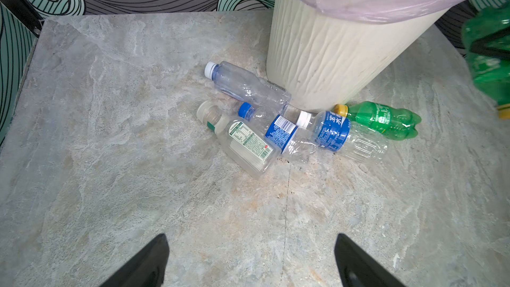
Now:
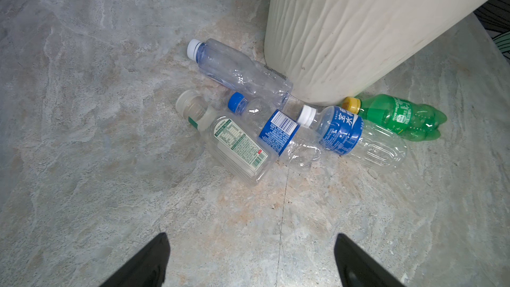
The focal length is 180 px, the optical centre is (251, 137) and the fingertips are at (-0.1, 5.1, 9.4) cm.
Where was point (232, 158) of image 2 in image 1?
[242, 155]
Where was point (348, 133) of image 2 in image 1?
[338, 131]
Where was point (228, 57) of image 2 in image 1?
[238, 75]
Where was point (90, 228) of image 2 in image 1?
[126, 214]
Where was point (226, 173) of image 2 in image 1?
[238, 169]
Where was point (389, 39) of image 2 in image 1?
[361, 57]
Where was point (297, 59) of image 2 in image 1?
[293, 74]
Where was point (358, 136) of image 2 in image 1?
[346, 133]
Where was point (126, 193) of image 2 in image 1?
[156, 185]
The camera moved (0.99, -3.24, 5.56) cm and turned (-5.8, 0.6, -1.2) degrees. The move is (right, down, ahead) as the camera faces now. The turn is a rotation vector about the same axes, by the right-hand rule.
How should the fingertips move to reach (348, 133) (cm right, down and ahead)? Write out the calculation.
Match in image 1: (338, 131)
Lens distortion: small
With the camera's turn undone = (338, 131) rotated by (5.8, -0.6, 1.2) degrees = (337, 115)
Shift in y = 115 - 133 = -18 px
Pixels from centre = 115 - 137 = -22 px
Depth = (focal length * move down - pixels from centre * move ahead) / shift = (180 * (-3.24) - (-22) * 5.56) / (-18) = (-583.2 - (-122.32)) / (-18) = -460.88 / (-18) = 25.6 cm
Right of the camera = (x - centre x) * depth / focal length = (348 - 251) * 25.6 / 180 = 13.8 cm
Down from the camera = (y - centre y) * depth / focal length = (133 - 137) * 25.6 / 180 = -0.6 cm
From the fingertips = (right, down, depth) - fingertips = (13.8, -0.6, 25.6) - (-0.1, 5.1, 9.4) = (13.9, -5.7, 16.2) cm
Between the fingers? no
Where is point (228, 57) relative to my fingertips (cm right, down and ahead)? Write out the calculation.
Match in image 1: (238, 75)
Lens distortion: small
With the camera's turn undone = (238, 75) rotated by (5.8, -0.6, 1.2) degrees = (237, 53)
Shift in x = 237 - 228 = 9 px, too small to triangulate
Depth by eye: about 28.4 cm
Right of the camera: about -3.7 cm
Down from the camera: about -11.8 cm
From the fingertips = (right, down, depth) - fingertips = (-3.7, -11.8, 28.4) - (-0.1, 5.1, 9.4) = (-3.6, -16.9, 19.0) cm
Between the fingers? no
